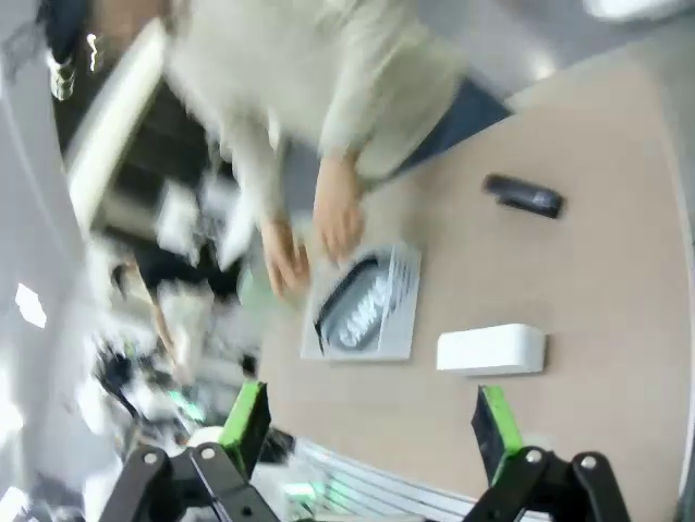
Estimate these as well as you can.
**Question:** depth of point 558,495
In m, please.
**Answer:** About 0.081m.

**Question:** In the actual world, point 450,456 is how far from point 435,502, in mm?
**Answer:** About 81mm.

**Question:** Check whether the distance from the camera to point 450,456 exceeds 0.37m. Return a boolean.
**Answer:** True

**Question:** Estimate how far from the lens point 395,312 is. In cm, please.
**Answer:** About 67.6cm.

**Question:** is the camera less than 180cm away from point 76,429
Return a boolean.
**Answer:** False

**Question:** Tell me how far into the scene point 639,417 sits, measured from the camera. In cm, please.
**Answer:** About 30.1cm.

